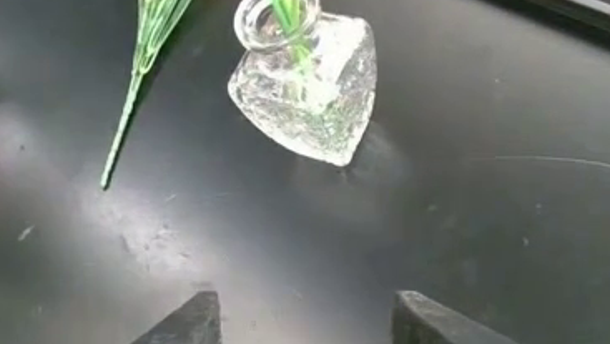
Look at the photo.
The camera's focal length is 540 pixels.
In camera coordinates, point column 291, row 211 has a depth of 0.376 m.
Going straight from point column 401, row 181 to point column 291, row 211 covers 0.077 m.
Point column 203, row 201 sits 0.399 m from the camera.
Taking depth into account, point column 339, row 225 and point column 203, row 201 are 0.107 m apart.
